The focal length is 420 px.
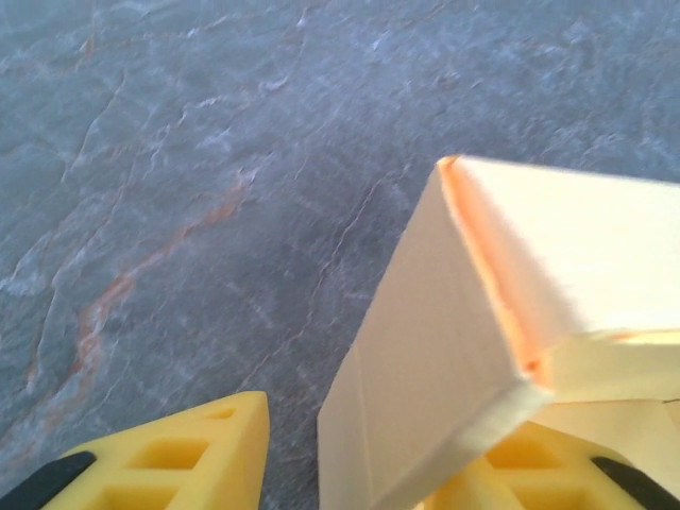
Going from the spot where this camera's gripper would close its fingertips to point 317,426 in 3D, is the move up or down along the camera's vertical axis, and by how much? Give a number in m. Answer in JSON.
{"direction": "down", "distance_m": 0.022}

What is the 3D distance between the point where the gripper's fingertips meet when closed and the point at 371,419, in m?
0.01

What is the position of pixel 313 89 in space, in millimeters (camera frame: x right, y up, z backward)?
(-10, 76, -190)

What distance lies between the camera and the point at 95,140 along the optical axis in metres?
0.15

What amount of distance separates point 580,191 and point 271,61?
162 millimetres

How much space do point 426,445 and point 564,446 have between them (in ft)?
0.08

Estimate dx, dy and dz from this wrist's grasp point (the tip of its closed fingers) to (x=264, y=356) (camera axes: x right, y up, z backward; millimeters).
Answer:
(-25, 1, -48)

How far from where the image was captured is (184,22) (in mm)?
185

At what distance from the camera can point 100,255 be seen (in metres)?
0.14

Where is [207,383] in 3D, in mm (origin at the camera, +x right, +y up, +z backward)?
(-41, -41, -134)

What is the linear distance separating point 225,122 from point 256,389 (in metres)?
0.11

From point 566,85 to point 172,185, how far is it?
22.5cm

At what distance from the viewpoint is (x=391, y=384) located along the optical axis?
0.250 feet

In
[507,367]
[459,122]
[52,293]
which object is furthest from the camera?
[459,122]

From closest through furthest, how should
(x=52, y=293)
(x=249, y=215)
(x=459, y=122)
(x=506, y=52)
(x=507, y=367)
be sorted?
(x=507, y=367) < (x=52, y=293) < (x=249, y=215) < (x=459, y=122) < (x=506, y=52)

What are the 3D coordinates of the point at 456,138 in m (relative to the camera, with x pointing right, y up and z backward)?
(0.059, 0.057, -0.202)

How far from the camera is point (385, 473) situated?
0.248 feet

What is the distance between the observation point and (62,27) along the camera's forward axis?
0.17 m

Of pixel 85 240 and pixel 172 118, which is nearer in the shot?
pixel 85 240

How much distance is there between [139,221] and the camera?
0.483 ft

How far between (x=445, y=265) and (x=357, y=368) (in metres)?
0.04

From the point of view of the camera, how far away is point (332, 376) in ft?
0.47

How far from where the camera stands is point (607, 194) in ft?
0.21

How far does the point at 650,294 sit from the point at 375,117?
0.16 m

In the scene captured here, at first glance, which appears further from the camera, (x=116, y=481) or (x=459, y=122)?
(x=459, y=122)

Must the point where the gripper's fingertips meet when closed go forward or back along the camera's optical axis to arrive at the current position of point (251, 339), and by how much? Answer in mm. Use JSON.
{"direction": "forward", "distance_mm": 49}

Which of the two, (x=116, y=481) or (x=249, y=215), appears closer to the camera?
(x=116, y=481)
